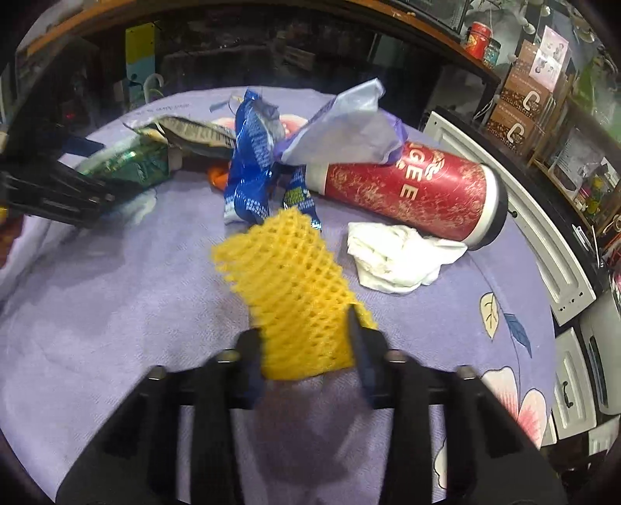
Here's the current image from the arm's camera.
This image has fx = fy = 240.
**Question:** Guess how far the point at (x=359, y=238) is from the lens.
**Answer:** Its depth is about 164 millimeters.

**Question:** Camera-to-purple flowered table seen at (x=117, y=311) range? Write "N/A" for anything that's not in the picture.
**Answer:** About 117 millimeters.

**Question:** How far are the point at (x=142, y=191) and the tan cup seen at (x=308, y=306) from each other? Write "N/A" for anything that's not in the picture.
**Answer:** N/A

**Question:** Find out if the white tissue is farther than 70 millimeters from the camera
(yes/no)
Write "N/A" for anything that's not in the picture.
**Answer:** Yes

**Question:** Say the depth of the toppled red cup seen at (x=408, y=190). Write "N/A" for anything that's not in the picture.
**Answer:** About 169 millimeters from the camera.

